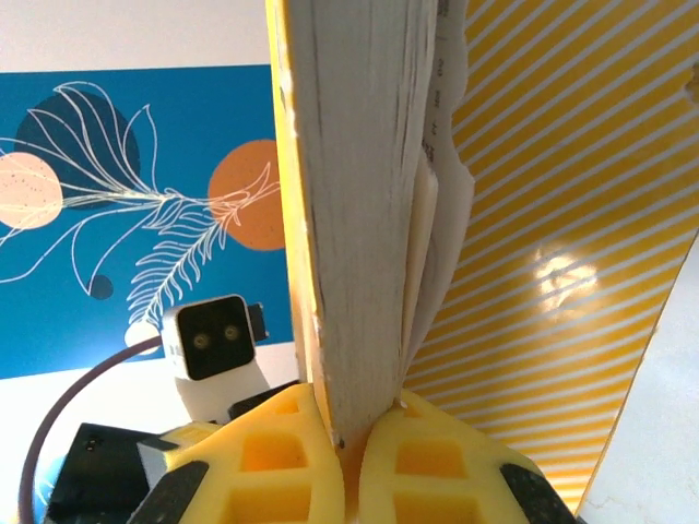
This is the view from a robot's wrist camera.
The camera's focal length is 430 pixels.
Prompt: Estimate the camera's range to pixel (187,329). A rough figure will do. Write numbers in words.
Response: twenty-three centimetres

Prompt: Work out how far the white page block is from the camera's viewpoint. A rough figure will do. Write numbers in words.
Response: six centimetres

Prompt: Guess how far pixel (215,325) is from the lens. A rough figure will do. Write numbers in words.
Response: twenty-four centimetres

